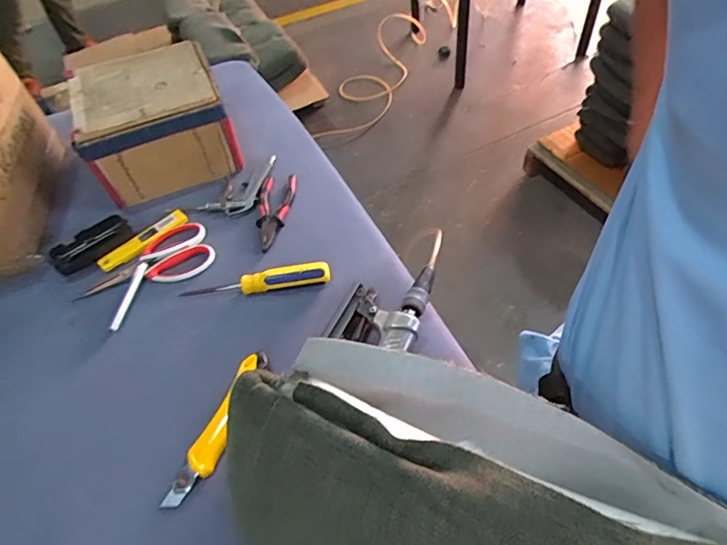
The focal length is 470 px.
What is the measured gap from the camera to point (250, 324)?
0.60 meters

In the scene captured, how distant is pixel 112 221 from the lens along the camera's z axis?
715 millimetres

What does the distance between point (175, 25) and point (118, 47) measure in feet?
1.29

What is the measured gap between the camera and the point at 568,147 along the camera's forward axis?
1658mm

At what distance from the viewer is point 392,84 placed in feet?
7.51

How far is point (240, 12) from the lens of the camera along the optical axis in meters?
2.31

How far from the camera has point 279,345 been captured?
0.57 metres

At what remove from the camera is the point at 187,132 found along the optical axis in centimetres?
70.7

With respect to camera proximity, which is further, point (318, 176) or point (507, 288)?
point (507, 288)

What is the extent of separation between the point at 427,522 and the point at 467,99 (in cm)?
215.4

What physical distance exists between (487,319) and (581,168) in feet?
2.12

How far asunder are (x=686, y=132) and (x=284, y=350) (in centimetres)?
45.4

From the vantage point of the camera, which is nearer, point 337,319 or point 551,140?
point 337,319

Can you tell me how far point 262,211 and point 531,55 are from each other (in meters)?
2.12

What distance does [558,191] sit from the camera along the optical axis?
5.459 ft

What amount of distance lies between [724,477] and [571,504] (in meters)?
0.08

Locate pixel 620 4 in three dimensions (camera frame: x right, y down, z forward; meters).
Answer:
(0.679, -0.709, 1.255)

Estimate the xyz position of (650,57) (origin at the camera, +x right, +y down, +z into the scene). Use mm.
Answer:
(245, -184, 405)

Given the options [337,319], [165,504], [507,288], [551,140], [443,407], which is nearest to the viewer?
[443,407]

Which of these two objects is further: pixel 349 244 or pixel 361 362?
pixel 349 244

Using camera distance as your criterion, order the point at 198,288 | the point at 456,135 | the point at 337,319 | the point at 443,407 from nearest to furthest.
1. the point at 443,407
2. the point at 337,319
3. the point at 198,288
4. the point at 456,135

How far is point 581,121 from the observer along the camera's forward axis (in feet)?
5.32

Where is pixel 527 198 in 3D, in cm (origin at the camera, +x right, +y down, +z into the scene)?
(59.0, -26.7, 170.2)
